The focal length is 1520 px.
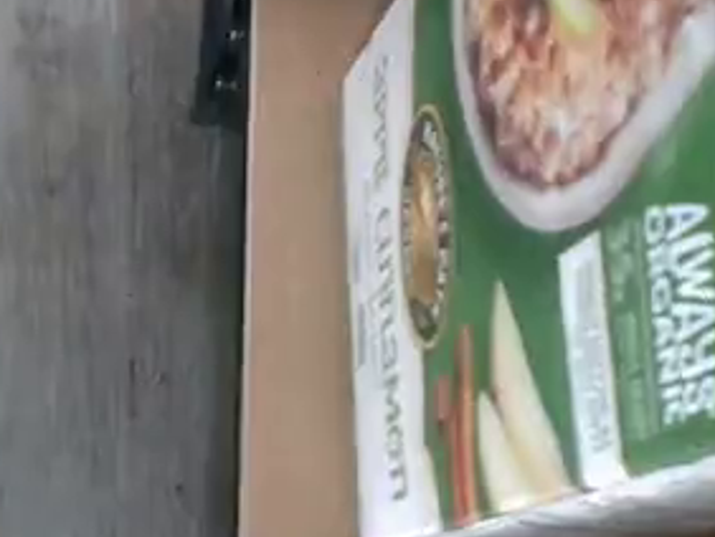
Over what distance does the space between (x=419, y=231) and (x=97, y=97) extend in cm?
19.5

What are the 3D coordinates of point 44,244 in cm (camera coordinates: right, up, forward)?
(-9.6, 0.7, 46.7)

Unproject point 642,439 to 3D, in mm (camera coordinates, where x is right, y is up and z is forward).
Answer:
(40, -24, 215)

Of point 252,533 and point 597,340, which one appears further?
point 252,533

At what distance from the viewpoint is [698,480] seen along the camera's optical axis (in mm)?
215

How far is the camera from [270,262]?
1.297 feet

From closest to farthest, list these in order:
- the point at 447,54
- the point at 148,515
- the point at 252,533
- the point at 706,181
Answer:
the point at 706,181, the point at 447,54, the point at 252,533, the point at 148,515

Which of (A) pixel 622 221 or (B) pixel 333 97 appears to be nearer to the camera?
(A) pixel 622 221

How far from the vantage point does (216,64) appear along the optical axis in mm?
451

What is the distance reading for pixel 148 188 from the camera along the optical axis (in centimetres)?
47.9

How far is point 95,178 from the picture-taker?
476 millimetres

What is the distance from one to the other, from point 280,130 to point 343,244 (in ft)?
0.114

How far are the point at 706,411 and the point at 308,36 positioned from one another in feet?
0.781

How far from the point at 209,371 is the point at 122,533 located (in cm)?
5.6

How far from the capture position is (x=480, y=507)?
28.4cm

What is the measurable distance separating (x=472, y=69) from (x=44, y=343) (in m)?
0.215

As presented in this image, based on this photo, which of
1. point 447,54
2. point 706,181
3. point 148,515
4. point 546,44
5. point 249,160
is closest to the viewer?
point 706,181

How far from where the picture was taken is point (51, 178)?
47.4 centimetres

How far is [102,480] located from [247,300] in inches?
3.62

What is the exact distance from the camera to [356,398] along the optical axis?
0.381 meters

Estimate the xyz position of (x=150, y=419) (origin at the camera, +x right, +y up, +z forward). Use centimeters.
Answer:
(-6.3, -4.6, 45.9)

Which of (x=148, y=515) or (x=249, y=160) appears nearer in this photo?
(x=249, y=160)

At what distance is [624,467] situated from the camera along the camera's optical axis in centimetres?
22.2
